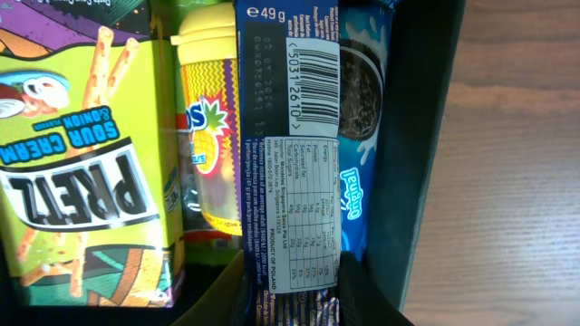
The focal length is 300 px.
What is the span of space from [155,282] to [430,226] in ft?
0.609

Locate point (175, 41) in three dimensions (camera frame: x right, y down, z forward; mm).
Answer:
(-45, -47, 113)

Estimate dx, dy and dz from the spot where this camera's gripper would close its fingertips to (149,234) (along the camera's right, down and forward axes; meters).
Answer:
(-0.068, 0.000, 0.045)

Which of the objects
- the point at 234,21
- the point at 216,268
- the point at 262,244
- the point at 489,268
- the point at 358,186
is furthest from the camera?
the point at 489,268

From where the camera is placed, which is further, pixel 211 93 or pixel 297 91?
pixel 211 93

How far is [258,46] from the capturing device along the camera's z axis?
0.084 metres

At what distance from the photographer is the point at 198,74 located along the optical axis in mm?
111

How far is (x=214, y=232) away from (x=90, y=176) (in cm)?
7.7

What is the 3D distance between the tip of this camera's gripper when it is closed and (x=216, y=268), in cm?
11.4

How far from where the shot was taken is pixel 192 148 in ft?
0.407

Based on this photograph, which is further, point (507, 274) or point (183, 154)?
point (507, 274)

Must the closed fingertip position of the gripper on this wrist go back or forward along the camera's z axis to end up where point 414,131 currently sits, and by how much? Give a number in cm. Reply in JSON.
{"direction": "forward", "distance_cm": 3.2}

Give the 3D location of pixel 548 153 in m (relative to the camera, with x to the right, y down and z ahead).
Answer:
(0.181, -0.007, 0.205)

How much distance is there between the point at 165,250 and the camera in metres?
0.143

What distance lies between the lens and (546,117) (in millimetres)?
196

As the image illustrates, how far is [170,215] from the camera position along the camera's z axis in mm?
145

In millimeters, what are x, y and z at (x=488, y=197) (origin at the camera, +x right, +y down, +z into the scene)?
(143, 25, 213)

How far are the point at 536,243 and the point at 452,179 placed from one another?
3.88 inches

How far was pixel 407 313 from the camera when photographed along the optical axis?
0.803 feet

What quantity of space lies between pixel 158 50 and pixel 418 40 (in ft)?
0.361

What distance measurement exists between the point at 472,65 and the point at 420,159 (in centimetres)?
10.1

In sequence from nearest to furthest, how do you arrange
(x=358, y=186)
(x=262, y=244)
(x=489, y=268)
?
(x=262, y=244)
(x=358, y=186)
(x=489, y=268)

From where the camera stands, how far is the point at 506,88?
188 mm

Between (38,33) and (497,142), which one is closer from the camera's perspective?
(38,33)

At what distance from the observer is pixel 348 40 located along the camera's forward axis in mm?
123

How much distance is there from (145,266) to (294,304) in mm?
98

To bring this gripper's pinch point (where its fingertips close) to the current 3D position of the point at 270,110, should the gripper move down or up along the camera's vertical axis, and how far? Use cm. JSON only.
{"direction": "up", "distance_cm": 4.8}
